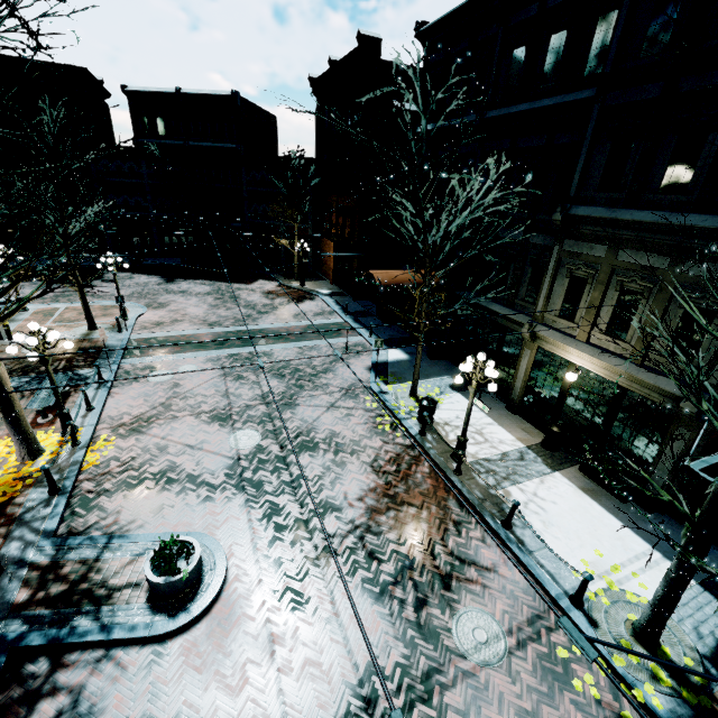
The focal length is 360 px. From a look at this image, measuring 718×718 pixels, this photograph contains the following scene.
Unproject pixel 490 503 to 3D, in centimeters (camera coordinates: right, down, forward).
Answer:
(360, 394, 981)

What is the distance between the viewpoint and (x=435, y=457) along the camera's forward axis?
1138 cm

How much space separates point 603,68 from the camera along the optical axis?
379 inches

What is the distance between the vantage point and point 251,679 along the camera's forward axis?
613 cm

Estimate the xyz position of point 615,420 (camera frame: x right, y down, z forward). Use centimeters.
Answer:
(753, 180, 1055)

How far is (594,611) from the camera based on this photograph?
7.34m

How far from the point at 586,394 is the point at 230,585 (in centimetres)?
1113

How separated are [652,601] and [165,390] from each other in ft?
50.6

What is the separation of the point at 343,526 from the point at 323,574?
1.32m

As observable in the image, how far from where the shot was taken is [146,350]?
17312mm

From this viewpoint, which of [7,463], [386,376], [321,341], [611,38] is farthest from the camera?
[321,341]

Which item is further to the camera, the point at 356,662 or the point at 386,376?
the point at 386,376

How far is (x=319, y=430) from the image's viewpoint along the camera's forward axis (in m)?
12.5

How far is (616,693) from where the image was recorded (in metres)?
6.26

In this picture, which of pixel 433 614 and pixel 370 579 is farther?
pixel 370 579

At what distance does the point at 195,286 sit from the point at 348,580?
1032 inches

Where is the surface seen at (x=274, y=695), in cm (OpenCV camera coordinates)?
(-141, 558, 596)

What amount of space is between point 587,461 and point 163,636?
11516 mm

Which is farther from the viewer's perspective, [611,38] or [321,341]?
[321,341]

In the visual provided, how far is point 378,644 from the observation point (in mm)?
6719

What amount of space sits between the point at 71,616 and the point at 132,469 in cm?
413

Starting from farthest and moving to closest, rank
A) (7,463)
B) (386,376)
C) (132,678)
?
(386,376)
(7,463)
(132,678)

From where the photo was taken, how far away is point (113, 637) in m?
6.42
